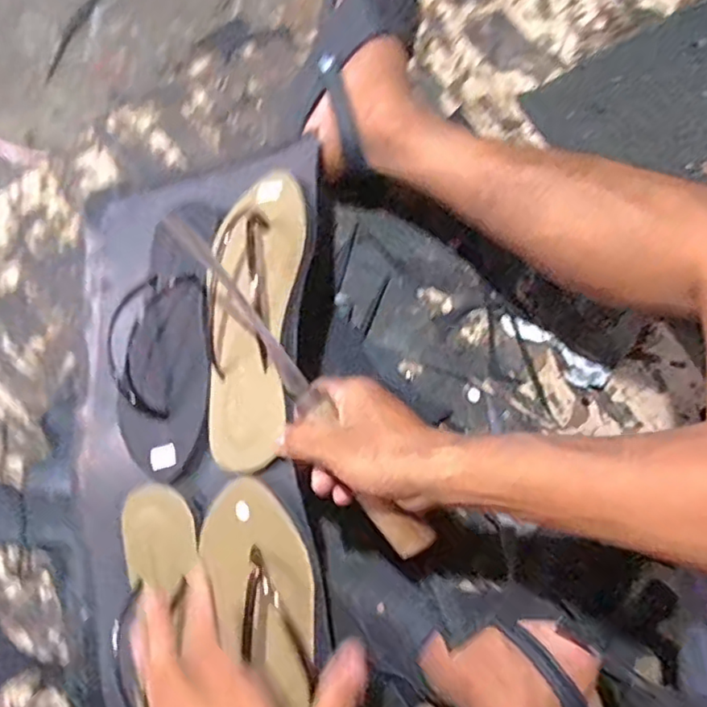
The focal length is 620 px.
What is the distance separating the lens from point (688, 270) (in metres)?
0.449

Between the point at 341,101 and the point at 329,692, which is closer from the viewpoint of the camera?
the point at 329,692

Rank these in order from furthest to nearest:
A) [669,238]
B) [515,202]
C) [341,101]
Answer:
[341,101]
[515,202]
[669,238]

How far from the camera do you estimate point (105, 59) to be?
26.84 inches

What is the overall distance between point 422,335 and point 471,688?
1.007 ft

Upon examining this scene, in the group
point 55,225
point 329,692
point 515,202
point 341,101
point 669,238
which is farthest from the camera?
point 55,225

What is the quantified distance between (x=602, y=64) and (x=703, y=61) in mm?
101

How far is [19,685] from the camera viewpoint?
54.9 centimetres

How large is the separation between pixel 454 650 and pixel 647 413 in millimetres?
289

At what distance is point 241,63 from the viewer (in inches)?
26.09

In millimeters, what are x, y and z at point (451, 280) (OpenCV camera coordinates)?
(97, -73, 620)

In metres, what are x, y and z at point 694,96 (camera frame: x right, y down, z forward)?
(0.354, -0.267, 0.647)

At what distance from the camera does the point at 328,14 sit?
23.42 inches

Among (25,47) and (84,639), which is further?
(25,47)

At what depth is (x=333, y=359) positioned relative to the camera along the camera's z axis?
59.6 centimetres

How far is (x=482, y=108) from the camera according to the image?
25.35 inches

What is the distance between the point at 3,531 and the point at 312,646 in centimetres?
31.9

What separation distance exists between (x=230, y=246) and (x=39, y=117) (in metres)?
0.327

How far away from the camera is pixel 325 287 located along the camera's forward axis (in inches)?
24.22

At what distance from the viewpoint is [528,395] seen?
60.0 cm

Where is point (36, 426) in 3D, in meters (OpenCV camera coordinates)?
(-0.303, 0.070, 0.596)

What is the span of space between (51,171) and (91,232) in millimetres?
82

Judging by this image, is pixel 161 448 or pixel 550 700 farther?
pixel 161 448
